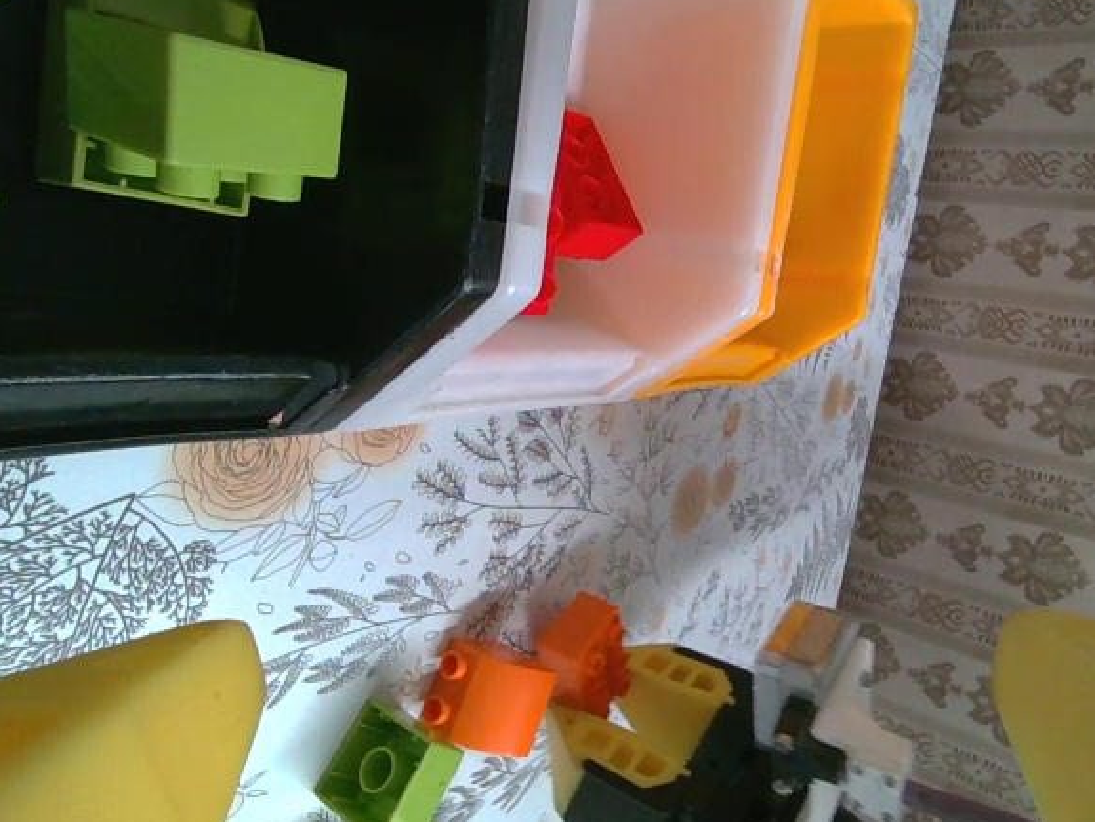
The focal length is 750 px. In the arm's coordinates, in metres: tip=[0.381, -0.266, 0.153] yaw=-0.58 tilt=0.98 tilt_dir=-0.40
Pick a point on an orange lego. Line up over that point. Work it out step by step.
Orange lego: at (485, 704)
Where the gripper would land: (130, 437)
Gap right in the picture ≈ 0.083 m
Gap up in the picture ≈ -0.125 m
Picture right, in the arm's axes = (cos(yaw), sin(yaw)) = (cos(-0.58), sin(-0.58)) = (0.836, -0.548)
Picture up, in the arm's axes = (-sin(yaw), cos(yaw)) = (0.548, 0.836)
Move = gap right · picture right + gap up · picture up = 0.083 · (0.836, -0.548) + (-0.125) · (0.548, 0.836) = (0.001, -0.150) m
Target = tip + move = (0.381, -0.266) + (0.001, -0.150) = (0.382, -0.416) m
Length of the move = √(0.001² + (-0.150)²) = 0.150 m
Lined up before moving (within 0.02 m)? 0.150 ≥ 0.02, so no
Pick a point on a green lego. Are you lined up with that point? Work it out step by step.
Green lego: at (168, 103)
Where the gripper would land: (130, 437)
Gap right in the picture ≈ -0.007 m, ignoring height (the point only appears right of the landing spot because of the viewpoint)
Gap up in the picture ≈ 0.069 m
Picture right, in the arm's axes = (cos(yaw), sin(yaw)) = (cos(-0.58), sin(-0.58)) = (0.836, -0.548)
Picture up, in the arm's axes = (-sin(yaw), cos(yaw)) = (0.548, 0.836)
Move = gap right · picture right + gap up · picture up = -0.007 · (0.836, -0.548) + 0.069 · (0.548, 0.836) = (0.032, 0.062) m
Target = tip + move = (0.381, -0.266) + (0.032, 0.062) = (0.413, -0.204) m
Length of the move = √(0.032² + 0.062²) = 0.070 m
Lined up (within 0.02 m)? 0.070 ≥ 0.02, so no
